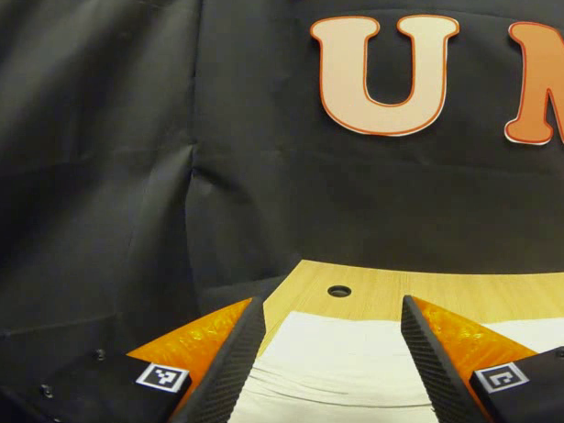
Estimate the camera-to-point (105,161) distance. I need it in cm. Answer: 50.7
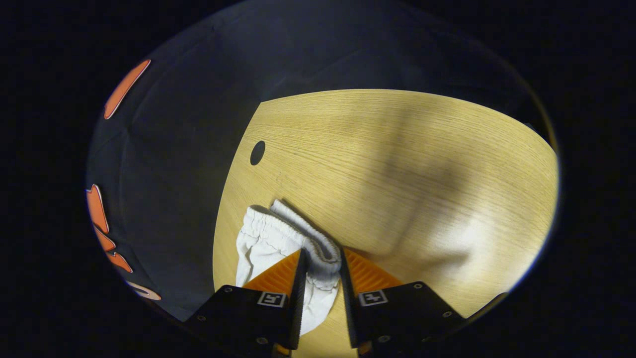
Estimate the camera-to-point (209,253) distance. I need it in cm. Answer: 45.5
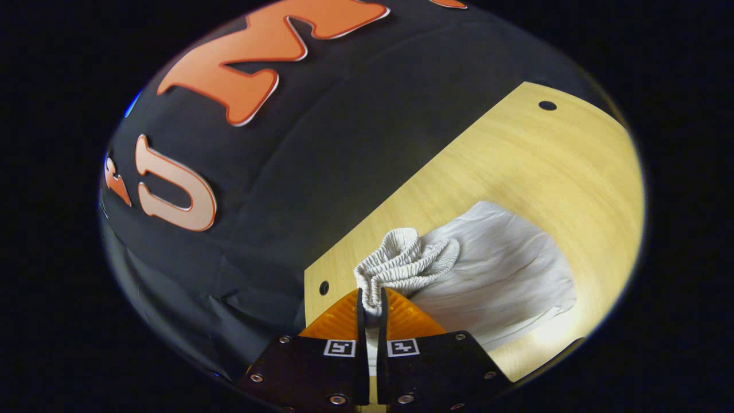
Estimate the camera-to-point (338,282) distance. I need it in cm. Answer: 39.6
